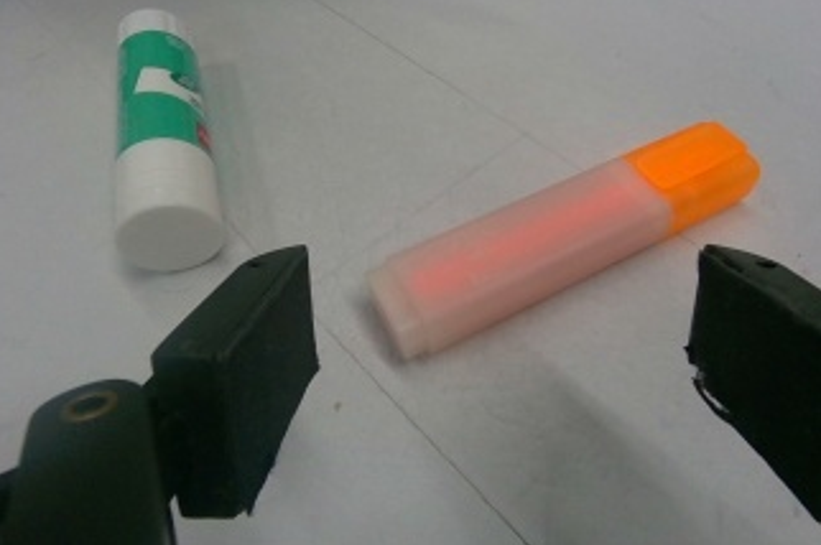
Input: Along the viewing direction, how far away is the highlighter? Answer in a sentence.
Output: Looking through the camera, the highlighter is about 5.7 in away.
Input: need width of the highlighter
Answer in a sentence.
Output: The highlighter has a width of 1.0 in.
